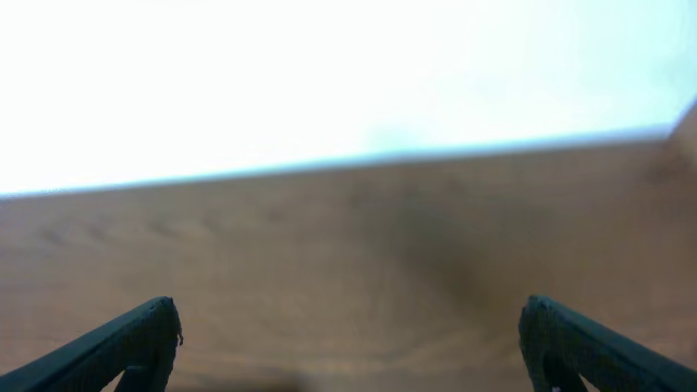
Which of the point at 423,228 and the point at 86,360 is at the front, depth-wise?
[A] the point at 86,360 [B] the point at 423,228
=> [A] the point at 86,360
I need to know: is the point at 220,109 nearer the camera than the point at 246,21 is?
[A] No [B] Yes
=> [A] No
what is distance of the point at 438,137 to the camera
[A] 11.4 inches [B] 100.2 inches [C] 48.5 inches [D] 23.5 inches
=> [D] 23.5 inches
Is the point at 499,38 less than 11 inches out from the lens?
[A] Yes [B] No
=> [B] No
